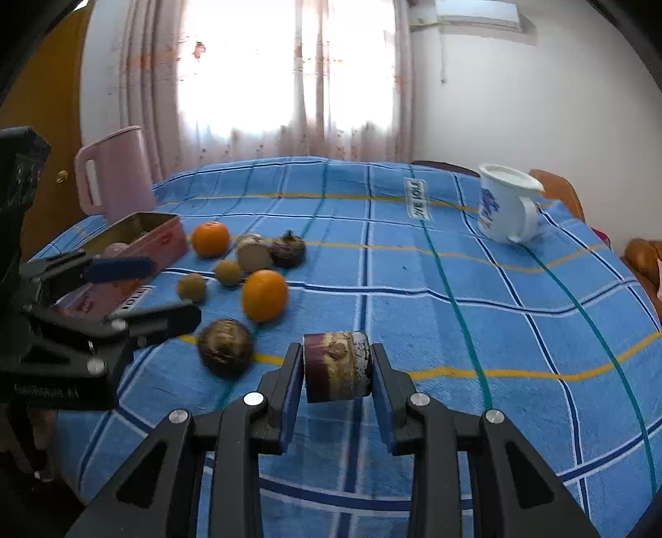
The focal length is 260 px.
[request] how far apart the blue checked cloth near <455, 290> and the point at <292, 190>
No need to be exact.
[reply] 0.33m
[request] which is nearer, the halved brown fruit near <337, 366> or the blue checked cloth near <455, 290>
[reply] the halved brown fruit
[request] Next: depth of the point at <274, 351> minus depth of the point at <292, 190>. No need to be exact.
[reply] -0.26m
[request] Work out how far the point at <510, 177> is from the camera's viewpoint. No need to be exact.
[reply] 0.28m
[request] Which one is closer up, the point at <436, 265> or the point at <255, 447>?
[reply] the point at <255, 447>
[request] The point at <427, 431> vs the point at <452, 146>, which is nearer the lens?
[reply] the point at <427, 431>
